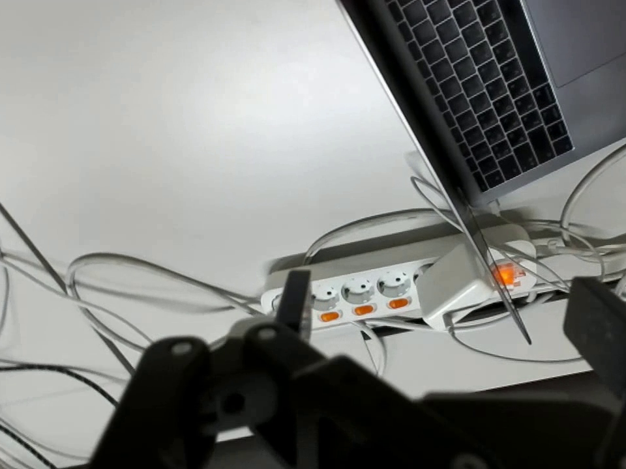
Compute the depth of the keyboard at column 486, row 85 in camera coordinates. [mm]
Approximately 444 millimeters
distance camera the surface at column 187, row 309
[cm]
Approximately 64.2 centimeters
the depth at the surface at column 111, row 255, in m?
Approximately 0.600 meters
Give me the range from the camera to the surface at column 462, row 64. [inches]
Approximately 17.2 inches
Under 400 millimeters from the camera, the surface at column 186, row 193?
No
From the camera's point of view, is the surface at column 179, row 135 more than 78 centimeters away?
No
